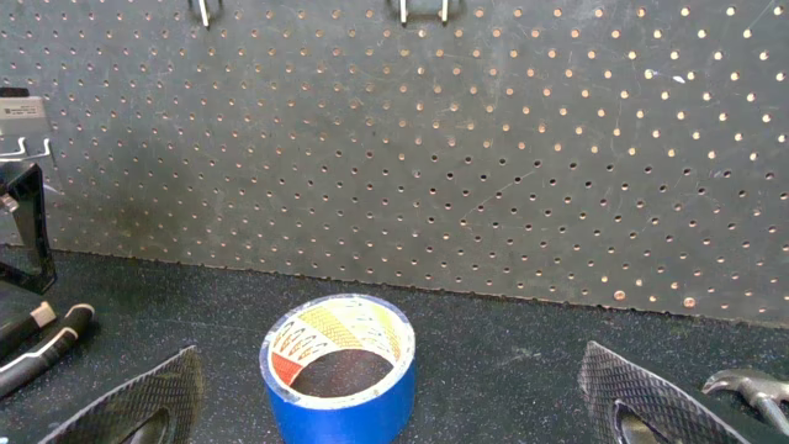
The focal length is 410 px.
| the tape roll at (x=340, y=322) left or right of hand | left |
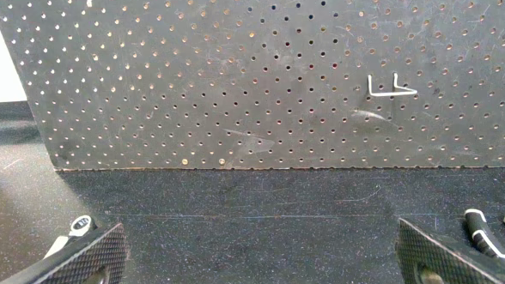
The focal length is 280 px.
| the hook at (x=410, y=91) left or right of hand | right |
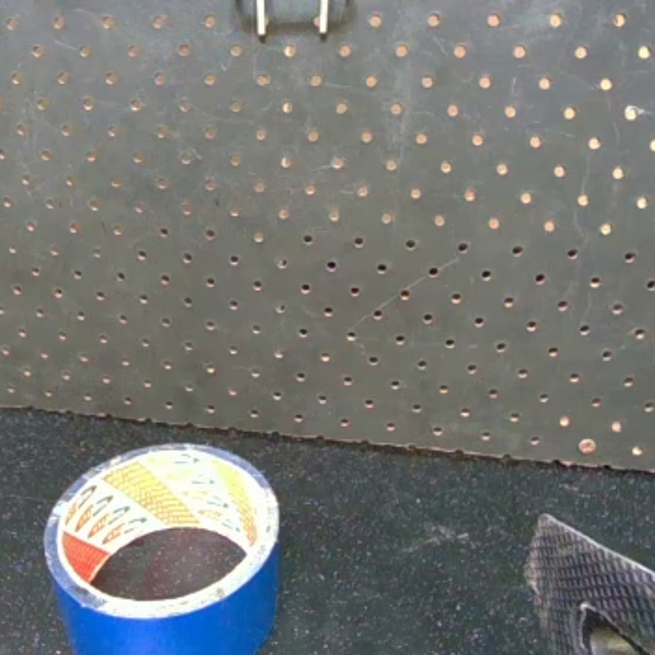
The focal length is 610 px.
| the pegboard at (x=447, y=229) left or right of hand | right |
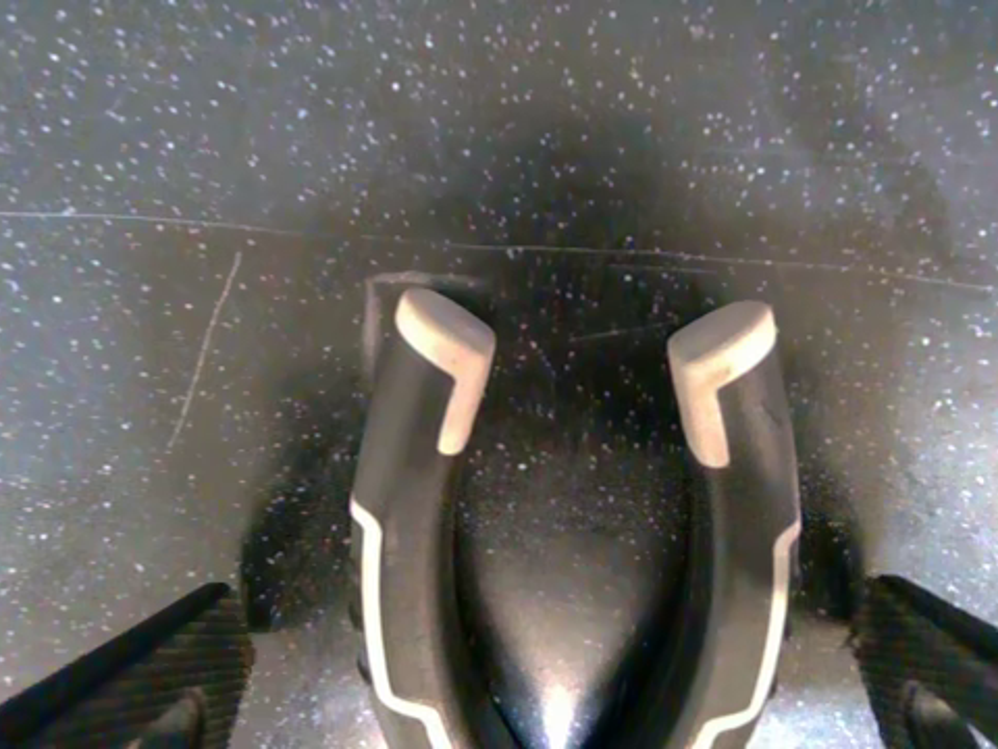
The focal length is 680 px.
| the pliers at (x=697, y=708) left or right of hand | right |
